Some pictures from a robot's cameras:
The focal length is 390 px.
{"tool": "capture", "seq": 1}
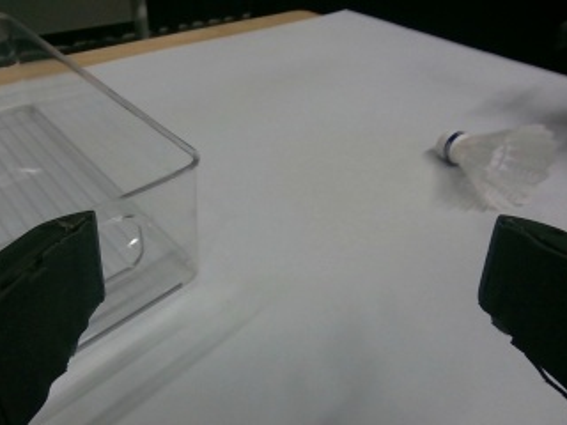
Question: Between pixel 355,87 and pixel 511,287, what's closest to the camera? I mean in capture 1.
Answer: Should be pixel 511,287.

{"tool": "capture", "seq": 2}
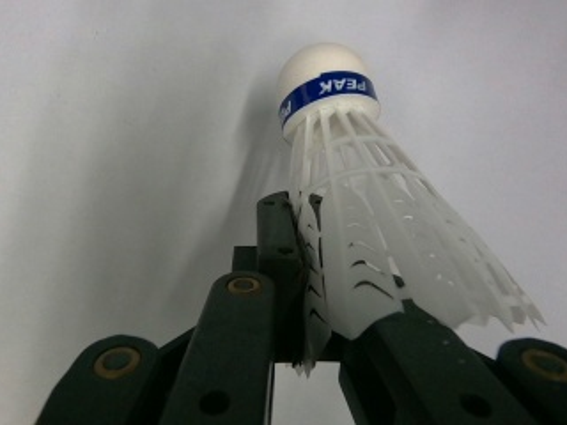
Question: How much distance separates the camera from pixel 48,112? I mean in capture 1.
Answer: Estimated at 29.6 centimetres.

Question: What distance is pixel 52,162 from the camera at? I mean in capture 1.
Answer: Somewhere near 26.8 centimetres.

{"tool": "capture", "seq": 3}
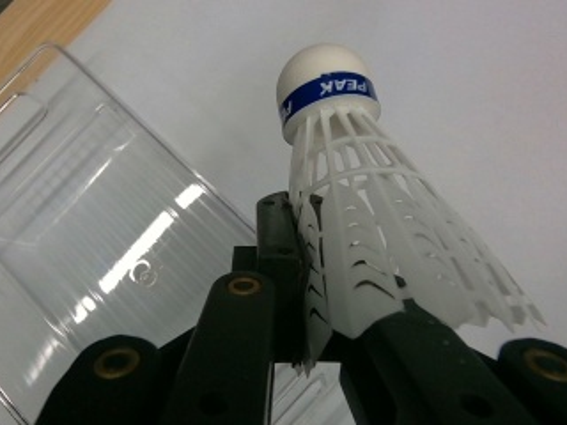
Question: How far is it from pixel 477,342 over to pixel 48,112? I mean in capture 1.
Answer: They're about 33.9 centimetres apart.

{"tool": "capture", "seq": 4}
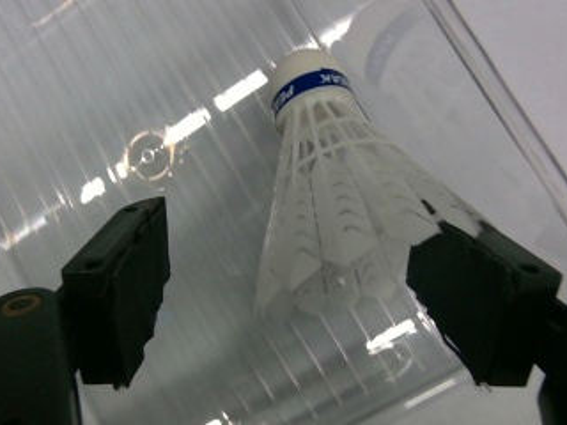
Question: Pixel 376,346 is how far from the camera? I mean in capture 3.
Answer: Looks like 6.4 centimetres.

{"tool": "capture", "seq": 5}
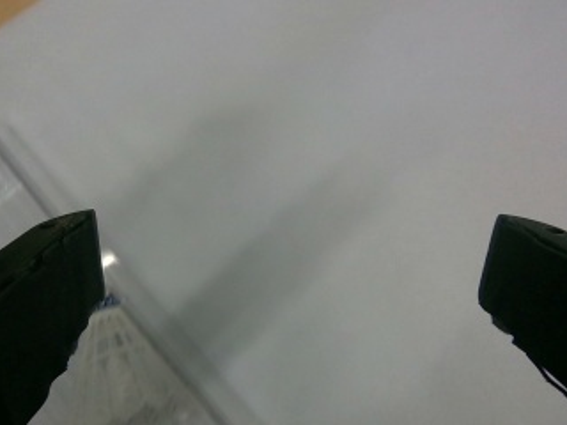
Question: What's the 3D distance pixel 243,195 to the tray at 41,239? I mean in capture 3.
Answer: roughly 15.7 centimetres

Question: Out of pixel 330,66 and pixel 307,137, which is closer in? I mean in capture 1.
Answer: The nearer one is pixel 307,137.

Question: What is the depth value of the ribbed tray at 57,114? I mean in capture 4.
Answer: I'd say 14.6 centimetres.

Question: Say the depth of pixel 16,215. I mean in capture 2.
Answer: Around 13.2 centimetres.

